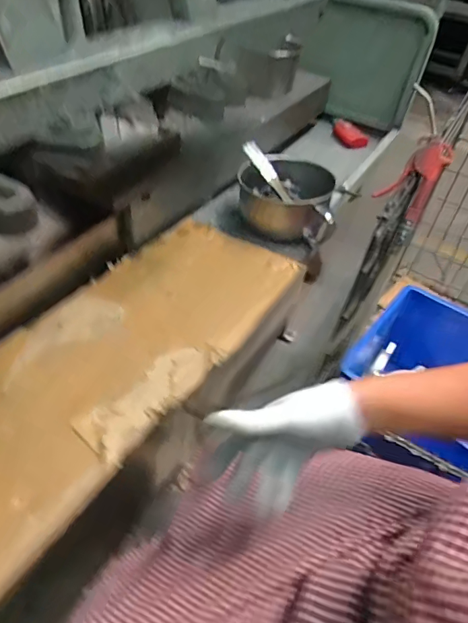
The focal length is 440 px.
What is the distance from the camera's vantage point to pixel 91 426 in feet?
1.39

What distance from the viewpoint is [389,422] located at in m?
0.40

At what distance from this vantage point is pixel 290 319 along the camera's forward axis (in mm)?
1624

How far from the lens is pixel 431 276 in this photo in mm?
1738

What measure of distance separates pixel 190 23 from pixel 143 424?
0.42 meters

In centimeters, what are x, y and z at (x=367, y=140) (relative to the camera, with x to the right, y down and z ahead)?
(34.6, -44.3, 115.0)

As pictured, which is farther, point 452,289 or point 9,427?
point 452,289

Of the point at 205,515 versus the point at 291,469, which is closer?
the point at 291,469

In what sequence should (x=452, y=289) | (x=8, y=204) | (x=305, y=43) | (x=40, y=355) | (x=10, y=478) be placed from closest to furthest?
(x=8, y=204)
(x=10, y=478)
(x=40, y=355)
(x=305, y=43)
(x=452, y=289)

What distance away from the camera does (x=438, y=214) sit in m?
1.69

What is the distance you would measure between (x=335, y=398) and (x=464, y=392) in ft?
0.37

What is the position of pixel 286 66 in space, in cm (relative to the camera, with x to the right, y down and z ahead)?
(11.3, -52.8, 95.0)

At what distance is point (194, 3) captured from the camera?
473 millimetres

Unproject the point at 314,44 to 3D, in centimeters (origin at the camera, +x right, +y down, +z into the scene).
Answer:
(16.1, -53.3, 88.2)

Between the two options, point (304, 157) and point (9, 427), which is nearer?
point (9, 427)

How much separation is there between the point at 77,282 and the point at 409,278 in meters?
1.48

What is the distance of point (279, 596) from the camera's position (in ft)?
1.38

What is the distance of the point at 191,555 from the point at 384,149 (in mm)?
1095

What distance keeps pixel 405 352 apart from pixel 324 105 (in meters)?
0.71

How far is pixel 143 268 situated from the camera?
602 millimetres

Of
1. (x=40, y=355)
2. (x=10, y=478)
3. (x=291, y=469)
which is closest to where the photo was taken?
(x=10, y=478)

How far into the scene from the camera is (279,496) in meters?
0.43

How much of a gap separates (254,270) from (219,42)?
275 mm
